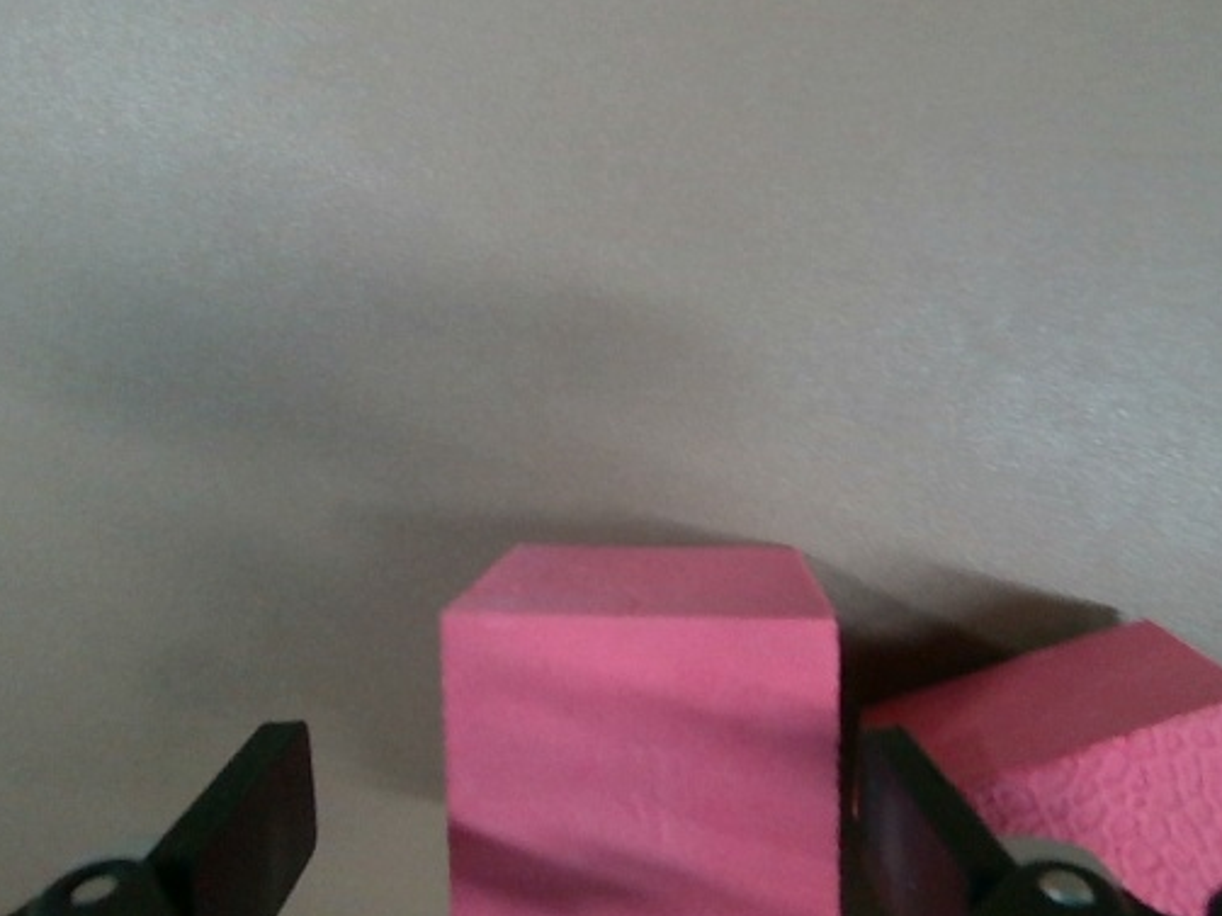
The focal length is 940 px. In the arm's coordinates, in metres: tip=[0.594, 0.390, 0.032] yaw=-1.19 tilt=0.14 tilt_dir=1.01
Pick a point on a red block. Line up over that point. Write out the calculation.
Red block: at (642, 761)
Going straight down, the gripper lands at: (589, 730)
Gap right in the image: about 0.011 m
Gap up in the image: about 0.005 m, after correcting for the viewing angle (in raw pixels, the point is below the landing spot)
Image right, in the arm's axes = (cos(yaw), sin(yaw)) = (cos(-1.19), sin(-1.19)) = (0.372, -0.928)
Image up, in the arm's axes = (-sin(yaw), cos(yaw)) = (0.928, 0.372)
Move = gap right * image right + gap up * image up = 0.011 * (0.372, -0.928) + 0.005 * (0.928, 0.372) = (0.009, -0.008) m
Goal = tip + move = (0.594, 0.390) + (0.009, -0.008) = (0.603, 0.382) m
Length of the move = sqrt(0.009^2 + (-0.008)^2) = 0.012 m
Lined up to begin with (within 0.02 m)? 0.012 < 0.02, so yes
